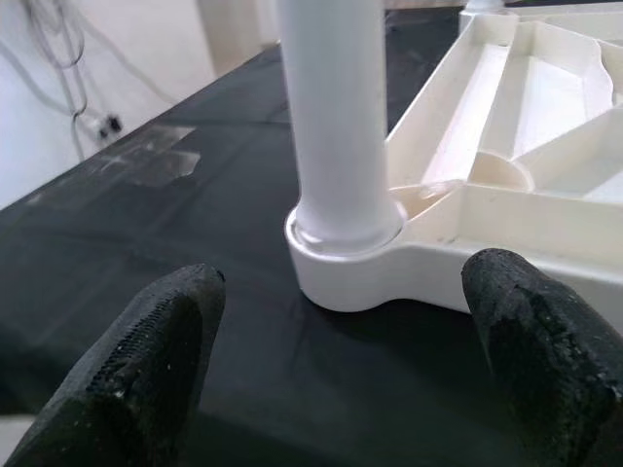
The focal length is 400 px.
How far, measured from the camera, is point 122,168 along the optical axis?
18.20 inches

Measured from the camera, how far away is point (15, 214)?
408 millimetres

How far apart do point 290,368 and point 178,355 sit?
148mm

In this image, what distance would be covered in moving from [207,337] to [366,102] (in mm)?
121

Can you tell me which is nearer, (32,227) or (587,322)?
(587,322)

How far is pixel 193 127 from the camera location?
54.7cm

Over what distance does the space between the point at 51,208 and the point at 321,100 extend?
14.59 inches

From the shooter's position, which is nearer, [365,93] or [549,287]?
[549,287]

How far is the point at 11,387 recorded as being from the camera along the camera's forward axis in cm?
26.2

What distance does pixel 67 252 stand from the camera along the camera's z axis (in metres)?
0.344

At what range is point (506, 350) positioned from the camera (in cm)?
7.9

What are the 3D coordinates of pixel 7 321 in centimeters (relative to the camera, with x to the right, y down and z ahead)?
(-22.1, 6.5, 28.4)

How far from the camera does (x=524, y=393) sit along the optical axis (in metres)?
0.074

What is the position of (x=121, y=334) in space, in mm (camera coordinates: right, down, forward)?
(-32, 17, 66)

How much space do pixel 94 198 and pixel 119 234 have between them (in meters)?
0.088

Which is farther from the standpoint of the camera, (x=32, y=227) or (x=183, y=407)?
(x=32, y=227)

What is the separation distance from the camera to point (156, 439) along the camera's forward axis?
65 millimetres

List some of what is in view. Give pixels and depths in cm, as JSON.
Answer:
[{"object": "white leg", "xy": [335, 106], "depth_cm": 16.5}]
